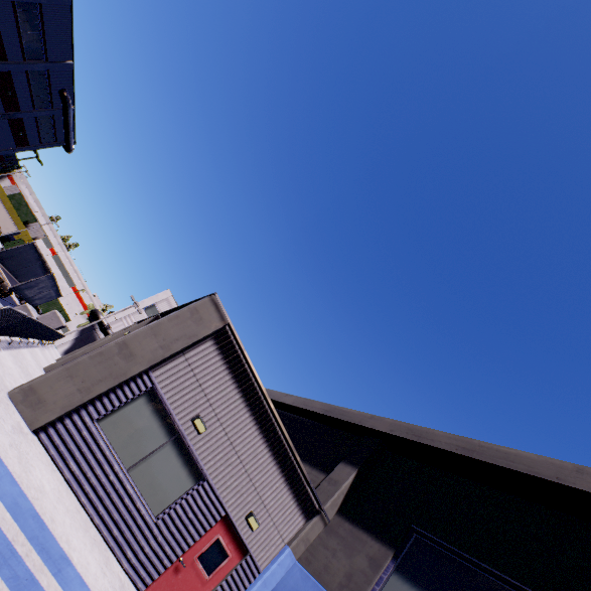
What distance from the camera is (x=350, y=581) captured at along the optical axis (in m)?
8.62

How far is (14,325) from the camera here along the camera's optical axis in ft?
25.4

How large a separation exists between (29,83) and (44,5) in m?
10.0

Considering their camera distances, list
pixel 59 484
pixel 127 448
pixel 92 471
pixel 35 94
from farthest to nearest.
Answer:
pixel 35 94, pixel 127 448, pixel 92 471, pixel 59 484

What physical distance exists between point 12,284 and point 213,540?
91.3ft

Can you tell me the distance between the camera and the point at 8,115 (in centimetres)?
3779

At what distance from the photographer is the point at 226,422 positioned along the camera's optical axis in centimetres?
947

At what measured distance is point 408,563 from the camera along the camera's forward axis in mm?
8530

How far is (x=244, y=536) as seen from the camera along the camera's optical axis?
935 centimetres

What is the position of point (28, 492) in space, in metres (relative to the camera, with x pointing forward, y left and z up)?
(5.07, 4.15, -3.07)

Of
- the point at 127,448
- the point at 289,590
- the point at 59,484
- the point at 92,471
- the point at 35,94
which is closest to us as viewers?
the point at 59,484

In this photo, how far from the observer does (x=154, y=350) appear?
847 centimetres

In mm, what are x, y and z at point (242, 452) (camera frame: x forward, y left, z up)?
(9621, 1600, -4708)

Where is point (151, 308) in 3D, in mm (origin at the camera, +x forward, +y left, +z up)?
(43628, 19301, -1779)

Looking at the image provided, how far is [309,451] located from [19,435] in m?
10.9

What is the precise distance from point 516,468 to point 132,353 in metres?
10.6

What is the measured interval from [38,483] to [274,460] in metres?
6.18

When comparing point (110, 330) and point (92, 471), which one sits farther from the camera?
point (110, 330)

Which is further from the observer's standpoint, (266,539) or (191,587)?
(266,539)

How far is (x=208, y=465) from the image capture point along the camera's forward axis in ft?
29.7

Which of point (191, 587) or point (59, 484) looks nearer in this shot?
point (59, 484)

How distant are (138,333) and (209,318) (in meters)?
1.89

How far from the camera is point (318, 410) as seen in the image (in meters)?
15.9
